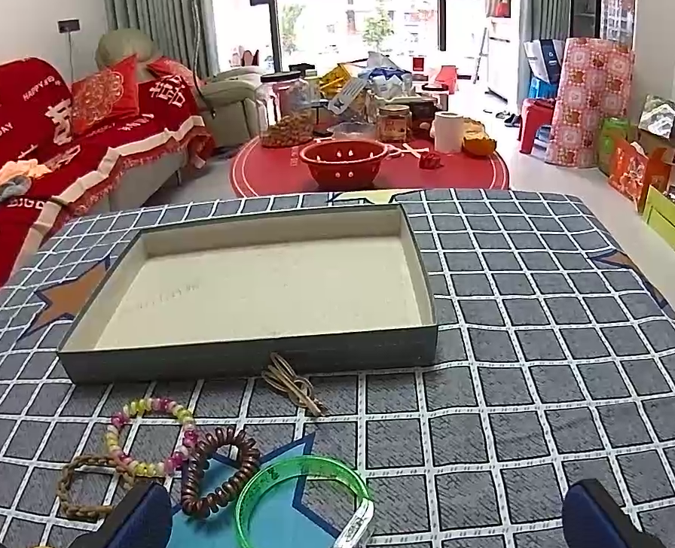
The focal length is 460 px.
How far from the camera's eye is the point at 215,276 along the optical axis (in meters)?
0.439

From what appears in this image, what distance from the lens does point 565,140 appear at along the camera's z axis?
232.4cm

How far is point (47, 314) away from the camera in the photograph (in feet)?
1.396

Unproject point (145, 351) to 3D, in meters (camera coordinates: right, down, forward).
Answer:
(-0.137, 0.051, 0.306)

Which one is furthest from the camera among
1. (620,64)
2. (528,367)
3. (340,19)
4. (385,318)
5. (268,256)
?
(340,19)

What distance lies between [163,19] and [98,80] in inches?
51.88

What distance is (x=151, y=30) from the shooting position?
2.969m

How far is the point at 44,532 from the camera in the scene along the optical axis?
212 millimetres

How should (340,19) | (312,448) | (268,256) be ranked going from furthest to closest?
(340,19)
(268,256)
(312,448)

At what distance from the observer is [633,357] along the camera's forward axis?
0.303 m

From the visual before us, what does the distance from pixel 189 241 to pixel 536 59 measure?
10.086 ft

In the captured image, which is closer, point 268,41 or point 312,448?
point 312,448

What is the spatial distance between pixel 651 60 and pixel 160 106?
262.0cm

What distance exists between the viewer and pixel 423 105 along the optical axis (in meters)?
1.314

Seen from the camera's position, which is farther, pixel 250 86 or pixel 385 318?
pixel 250 86

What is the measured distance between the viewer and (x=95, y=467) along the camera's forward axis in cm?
25.6

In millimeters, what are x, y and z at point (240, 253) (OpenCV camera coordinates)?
(-100, -23, 476)

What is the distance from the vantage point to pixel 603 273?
1.329ft

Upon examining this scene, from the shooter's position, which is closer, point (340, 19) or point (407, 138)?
point (407, 138)

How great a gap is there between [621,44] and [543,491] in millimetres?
2664

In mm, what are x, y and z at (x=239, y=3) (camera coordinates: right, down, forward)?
(-978, -2700, 3938)

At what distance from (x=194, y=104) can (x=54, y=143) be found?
29.96 inches

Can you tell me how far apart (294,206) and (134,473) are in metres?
0.405
